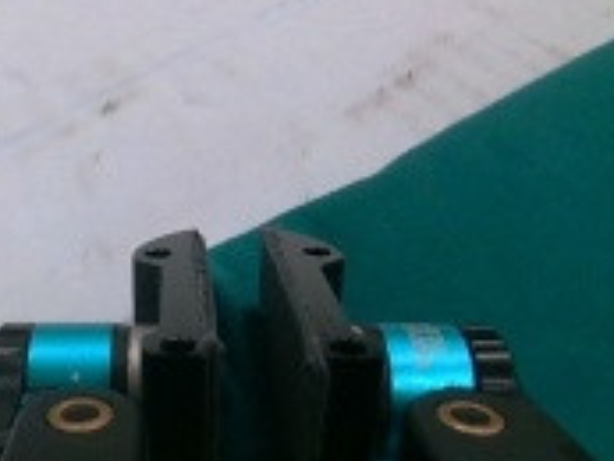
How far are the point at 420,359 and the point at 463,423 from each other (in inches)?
0.45

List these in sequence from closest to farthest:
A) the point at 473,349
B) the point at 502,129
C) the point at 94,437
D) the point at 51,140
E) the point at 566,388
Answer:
1. the point at 94,437
2. the point at 473,349
3. the point at 566,388
4. the point at 51,140
5. the point at 502,129

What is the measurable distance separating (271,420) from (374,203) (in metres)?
0.08

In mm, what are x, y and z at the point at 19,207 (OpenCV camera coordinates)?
(-58, -5, 150)

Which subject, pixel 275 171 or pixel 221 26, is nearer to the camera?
pixel 275 171

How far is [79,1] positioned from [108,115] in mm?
43

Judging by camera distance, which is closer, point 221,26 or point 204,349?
point 204,349

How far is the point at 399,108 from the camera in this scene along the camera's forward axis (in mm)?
198

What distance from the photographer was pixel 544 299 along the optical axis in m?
0.15

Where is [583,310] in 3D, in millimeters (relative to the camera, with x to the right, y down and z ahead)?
(48, 15, 147)

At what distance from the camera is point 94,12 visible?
196 mm

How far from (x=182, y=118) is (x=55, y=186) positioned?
0.118ft

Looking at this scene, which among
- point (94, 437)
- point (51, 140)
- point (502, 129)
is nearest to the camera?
point (94, 437)

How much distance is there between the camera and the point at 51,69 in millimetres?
179

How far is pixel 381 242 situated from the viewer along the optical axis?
0.16 m

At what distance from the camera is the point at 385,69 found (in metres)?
0.21

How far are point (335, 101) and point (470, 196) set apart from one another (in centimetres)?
4.3

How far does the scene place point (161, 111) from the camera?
17.8 centimetres

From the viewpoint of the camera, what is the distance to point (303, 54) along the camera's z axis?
20.3 cm

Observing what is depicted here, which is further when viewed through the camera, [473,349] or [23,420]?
[473,349]

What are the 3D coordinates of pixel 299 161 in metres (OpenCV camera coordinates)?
(-0.002, -0.015, 0.178)

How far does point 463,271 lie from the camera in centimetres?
15.3
